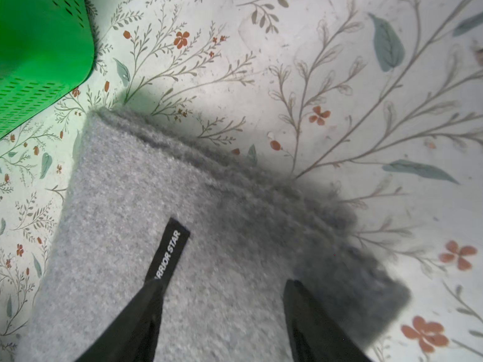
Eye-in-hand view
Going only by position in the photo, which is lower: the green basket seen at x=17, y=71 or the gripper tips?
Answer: the gripper tips
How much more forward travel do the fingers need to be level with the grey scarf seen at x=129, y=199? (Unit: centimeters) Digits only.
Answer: 6.1
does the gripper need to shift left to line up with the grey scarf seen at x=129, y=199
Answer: yes
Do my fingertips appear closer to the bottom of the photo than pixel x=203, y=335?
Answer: no
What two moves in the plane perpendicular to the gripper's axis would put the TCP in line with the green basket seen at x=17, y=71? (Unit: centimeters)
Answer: 16.8 to the left, then 8.2 up
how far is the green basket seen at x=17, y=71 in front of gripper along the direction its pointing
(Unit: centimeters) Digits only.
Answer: 11.8
